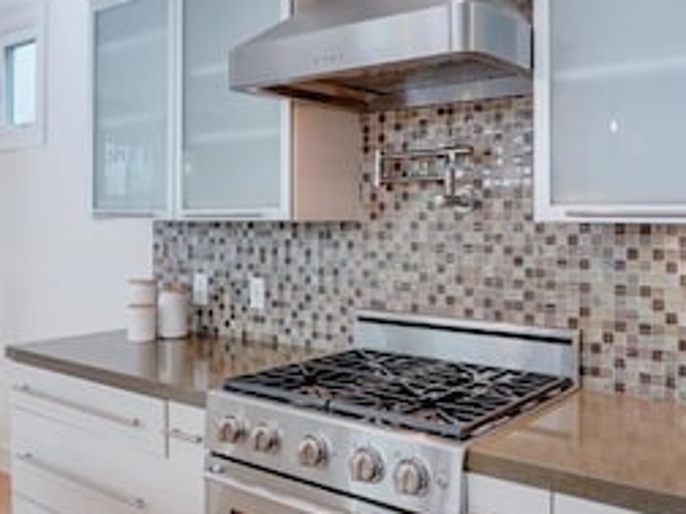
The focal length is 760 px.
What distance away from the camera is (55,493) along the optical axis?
2.60 meters

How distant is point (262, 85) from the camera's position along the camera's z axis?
2096mm

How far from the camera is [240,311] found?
9.50 ft

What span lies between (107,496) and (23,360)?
604 mm

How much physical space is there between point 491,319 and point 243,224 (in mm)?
1094

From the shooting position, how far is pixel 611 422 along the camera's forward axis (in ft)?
5.69

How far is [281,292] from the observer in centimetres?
276

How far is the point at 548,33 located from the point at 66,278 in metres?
2.78

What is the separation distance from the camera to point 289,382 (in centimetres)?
204

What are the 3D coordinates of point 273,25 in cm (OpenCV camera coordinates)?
(-21, -70, 228)

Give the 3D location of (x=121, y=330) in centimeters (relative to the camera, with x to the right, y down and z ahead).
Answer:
(-93, 30, 326)

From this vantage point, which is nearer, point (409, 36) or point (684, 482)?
point (684, 482)

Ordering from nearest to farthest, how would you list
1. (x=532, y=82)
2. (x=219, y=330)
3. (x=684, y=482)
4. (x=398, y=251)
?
(x=684, y=482) < (x=532, y=82) < (x=398, y=251) < (x=219, y=330)

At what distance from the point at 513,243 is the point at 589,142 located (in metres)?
0.48

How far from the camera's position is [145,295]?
112 inches

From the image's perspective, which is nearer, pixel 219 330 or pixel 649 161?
pixel 649 161

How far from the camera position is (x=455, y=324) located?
2.25 metres

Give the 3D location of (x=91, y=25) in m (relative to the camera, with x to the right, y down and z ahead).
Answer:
(-0.98, -0.91, 2.96)

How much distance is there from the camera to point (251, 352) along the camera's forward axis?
2636 mm

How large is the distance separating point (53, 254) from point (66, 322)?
35cm

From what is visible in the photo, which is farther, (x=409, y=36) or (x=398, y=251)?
(x=398, y=251)

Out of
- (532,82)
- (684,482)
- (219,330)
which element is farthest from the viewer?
(219,330)

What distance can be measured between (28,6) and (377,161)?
237cm
